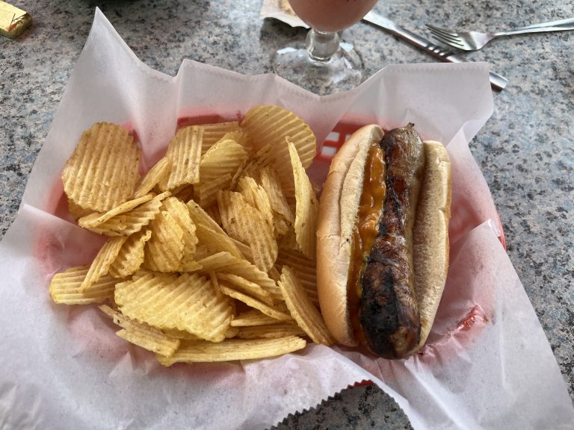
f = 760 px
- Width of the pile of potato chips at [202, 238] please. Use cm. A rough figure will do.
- The pile of potato chips at [202, 238]: about 16 centimeters.
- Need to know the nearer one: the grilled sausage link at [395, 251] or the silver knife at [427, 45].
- It's the grilled sausage link.
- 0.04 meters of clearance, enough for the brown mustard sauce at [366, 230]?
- Yes
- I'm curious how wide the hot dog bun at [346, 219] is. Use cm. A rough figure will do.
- 8 centimeters, roughly.
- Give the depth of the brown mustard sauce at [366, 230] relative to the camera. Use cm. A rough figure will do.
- It's about 45 centimeters away.
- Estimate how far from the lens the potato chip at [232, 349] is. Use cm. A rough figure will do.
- Approximately 43 centimeters.
